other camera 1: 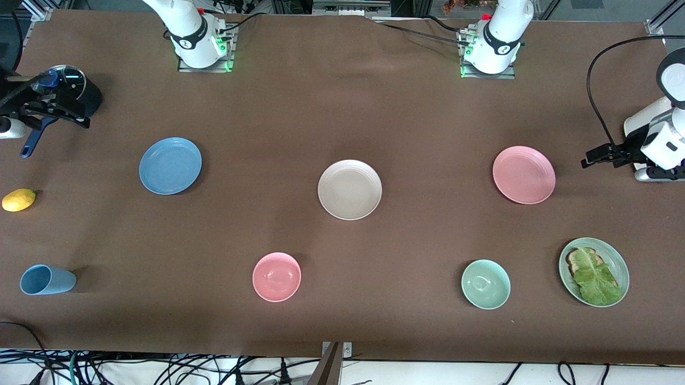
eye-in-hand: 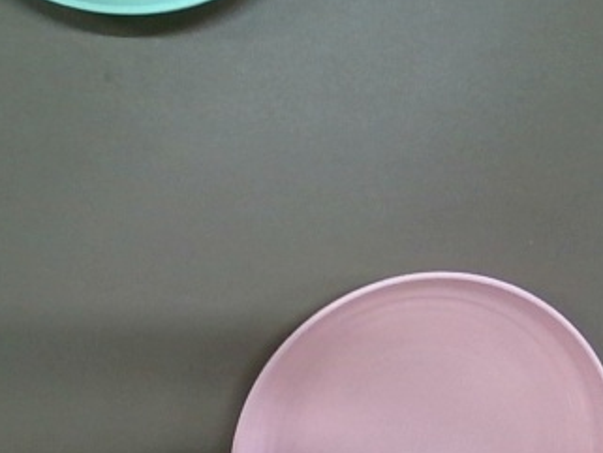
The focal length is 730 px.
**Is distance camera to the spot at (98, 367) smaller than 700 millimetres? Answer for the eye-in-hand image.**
yes

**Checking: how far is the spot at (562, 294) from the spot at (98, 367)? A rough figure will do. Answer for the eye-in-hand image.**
about 239 millimetres

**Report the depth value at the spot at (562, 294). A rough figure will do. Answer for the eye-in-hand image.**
about 373 millimetres

